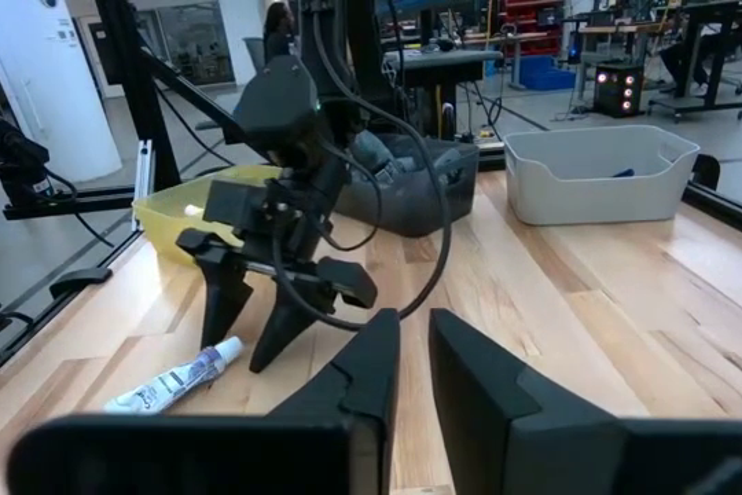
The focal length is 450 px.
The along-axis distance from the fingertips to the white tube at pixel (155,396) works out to 0.160 meters.
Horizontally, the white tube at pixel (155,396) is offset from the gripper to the left.
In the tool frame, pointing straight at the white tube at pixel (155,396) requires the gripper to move down.
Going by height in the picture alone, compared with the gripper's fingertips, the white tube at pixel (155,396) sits lower.
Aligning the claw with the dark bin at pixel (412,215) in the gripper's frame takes 0.037 meters right and 0.088 meters down.
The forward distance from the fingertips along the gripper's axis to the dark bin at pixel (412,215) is 0.405 meters.
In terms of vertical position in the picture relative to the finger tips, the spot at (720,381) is further down.
